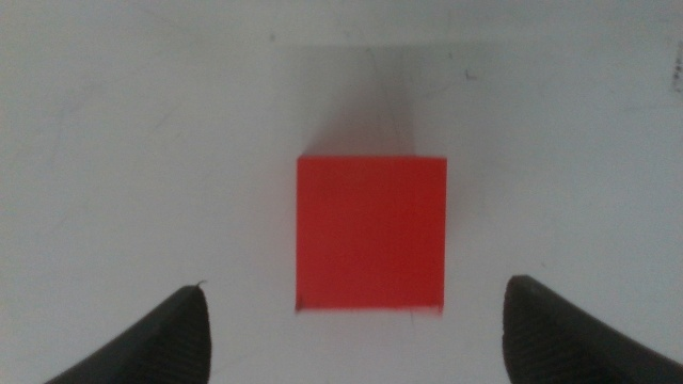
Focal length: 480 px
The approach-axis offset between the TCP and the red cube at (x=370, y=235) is 0.04 m.
